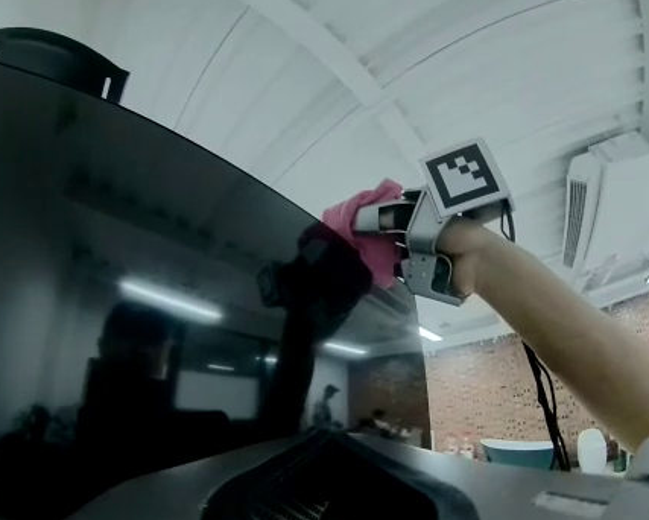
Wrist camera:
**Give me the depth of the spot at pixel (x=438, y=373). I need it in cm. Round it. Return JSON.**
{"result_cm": 366}

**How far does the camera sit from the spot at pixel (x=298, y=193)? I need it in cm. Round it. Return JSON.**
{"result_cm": 172}

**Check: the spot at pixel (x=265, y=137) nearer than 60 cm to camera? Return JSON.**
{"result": false}

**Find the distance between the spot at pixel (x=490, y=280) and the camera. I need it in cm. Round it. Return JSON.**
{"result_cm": 19}

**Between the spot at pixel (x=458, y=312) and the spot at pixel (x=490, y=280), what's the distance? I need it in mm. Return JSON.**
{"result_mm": 3713}

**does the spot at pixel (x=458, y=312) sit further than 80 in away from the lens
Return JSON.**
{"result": true}

